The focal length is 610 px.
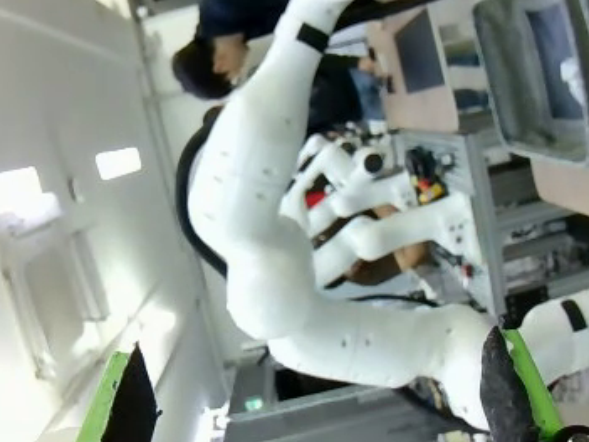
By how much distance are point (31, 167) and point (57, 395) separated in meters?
1.172

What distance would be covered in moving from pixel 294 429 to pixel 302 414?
17.7cm

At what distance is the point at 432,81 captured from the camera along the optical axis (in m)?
1.951

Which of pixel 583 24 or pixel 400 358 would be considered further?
pixel 400 358

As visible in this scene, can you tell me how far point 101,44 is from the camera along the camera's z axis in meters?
4.458

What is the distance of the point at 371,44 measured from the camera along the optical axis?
266.9 centimetres

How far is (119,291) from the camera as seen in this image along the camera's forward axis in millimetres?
3766

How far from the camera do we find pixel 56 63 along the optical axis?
3562 millimetres

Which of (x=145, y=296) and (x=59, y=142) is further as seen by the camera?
(x=145, y=296)

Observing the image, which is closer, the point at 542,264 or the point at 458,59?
the point at 458,59

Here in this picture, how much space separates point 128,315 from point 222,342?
1935 millimetres

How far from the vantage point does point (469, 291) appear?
2.161 metres

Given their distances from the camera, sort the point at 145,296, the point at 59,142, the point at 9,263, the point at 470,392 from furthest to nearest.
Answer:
the point at 145,296, the point at 59,142, the point at 9,263, the point at 470,392

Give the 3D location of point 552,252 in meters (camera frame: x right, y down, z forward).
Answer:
(1.151, 0.149, 2.572)

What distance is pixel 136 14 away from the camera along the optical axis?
16.968 ft

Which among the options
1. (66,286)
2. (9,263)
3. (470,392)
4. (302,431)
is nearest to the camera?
(470,392)

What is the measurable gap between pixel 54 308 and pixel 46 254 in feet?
0.913

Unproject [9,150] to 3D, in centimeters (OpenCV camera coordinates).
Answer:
(-140.3, -33.8, 278.5)

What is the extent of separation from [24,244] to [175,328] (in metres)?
2.001

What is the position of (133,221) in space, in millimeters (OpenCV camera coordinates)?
(-1166, 5, 4344)

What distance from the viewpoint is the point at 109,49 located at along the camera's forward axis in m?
4.657

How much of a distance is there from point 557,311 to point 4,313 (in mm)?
2280

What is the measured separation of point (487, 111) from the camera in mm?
1846
